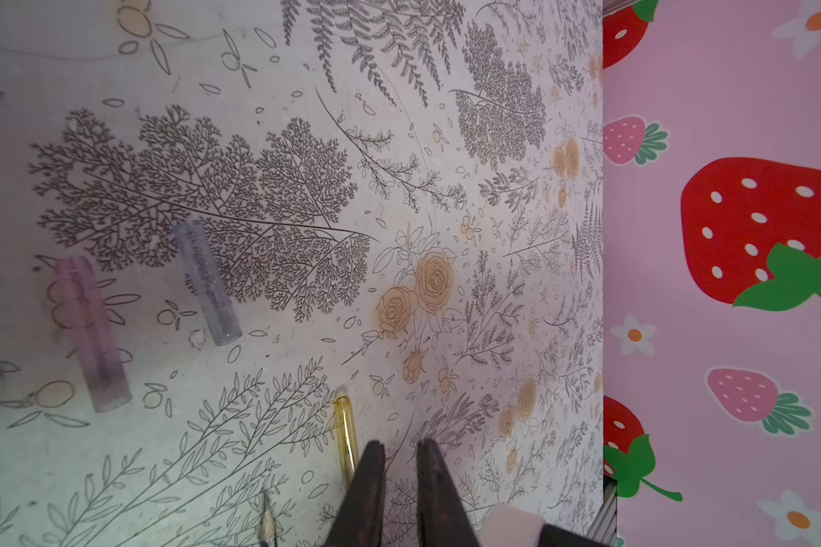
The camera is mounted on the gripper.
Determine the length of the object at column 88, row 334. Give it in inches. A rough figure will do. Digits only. 2
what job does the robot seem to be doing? probably picking up small sticks or tubes
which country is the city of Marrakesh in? Marrakesh is in Morocco.
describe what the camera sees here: Dark gripper fingers hover over a surface printed with plants and flowers, where a few thin pink, bluish and yellow sticks or tubes lie beside a pink strawberry-patterned area.
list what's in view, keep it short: pink translucent stick, bluish translucent stick, thin yellow stick, small pointed item, floral-print surface, strawberry-print material, dark gripper fingers
